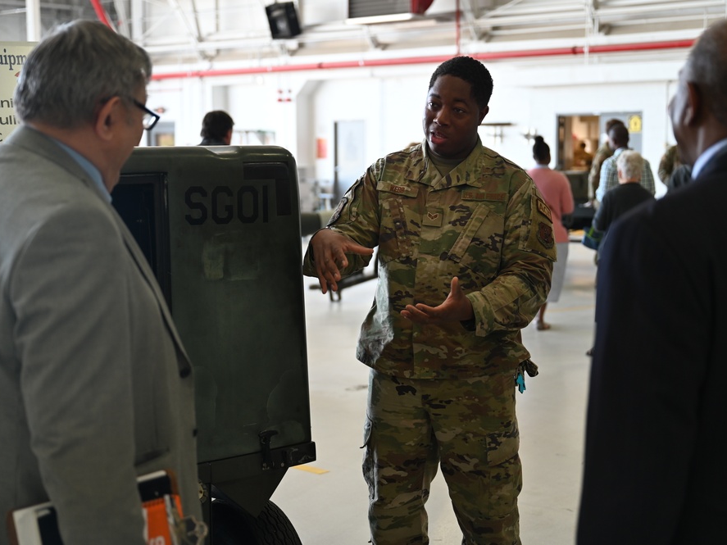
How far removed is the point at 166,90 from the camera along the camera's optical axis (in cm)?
1877

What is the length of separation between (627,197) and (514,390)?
372cm

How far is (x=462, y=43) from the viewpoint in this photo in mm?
14774

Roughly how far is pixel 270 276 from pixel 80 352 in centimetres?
111

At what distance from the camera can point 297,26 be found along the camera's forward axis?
52.3 ft

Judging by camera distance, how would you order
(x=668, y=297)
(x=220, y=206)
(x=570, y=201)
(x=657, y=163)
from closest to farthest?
(x=668, y=297) → (x=220, y=206) → (x=570, y=201) → (x=657, y=163)

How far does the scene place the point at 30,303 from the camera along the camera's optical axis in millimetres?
1217

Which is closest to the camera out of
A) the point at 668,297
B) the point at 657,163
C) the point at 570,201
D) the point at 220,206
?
the point at 668,297

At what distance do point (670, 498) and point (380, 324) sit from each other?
4.24 ft

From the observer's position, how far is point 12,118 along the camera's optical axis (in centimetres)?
348

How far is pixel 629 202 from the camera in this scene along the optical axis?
5804 mm

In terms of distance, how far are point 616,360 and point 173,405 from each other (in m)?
0.73

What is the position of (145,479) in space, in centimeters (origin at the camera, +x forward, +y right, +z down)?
(135, -35, 33)

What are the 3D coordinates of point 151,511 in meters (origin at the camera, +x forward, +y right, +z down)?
(1.34, -0.34, 0.38)

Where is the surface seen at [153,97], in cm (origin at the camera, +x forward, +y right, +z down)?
(1912, -478, -398)

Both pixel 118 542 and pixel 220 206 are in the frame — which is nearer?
pixel 118 542

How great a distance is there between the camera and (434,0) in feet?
48.4

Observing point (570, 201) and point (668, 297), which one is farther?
point (570, 201)

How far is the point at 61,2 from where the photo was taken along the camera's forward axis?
16867 millimetres

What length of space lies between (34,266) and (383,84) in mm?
15825

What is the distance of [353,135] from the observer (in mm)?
17565

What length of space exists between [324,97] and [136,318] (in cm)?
1674
